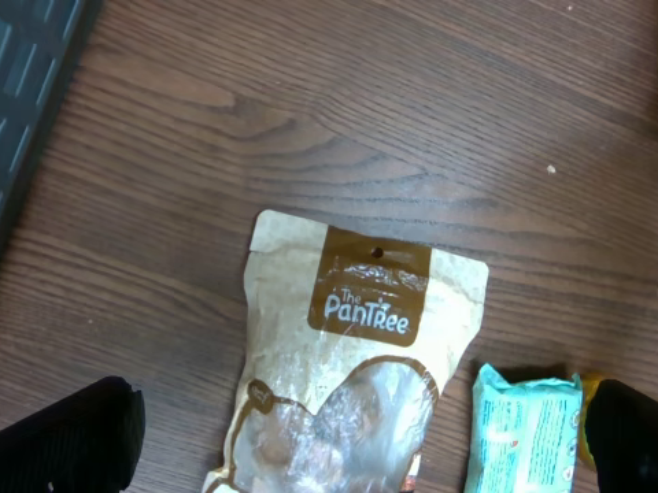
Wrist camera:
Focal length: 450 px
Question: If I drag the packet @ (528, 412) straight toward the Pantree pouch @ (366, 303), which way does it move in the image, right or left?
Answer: left

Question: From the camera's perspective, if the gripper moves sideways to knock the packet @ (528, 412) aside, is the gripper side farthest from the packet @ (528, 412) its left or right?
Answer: left

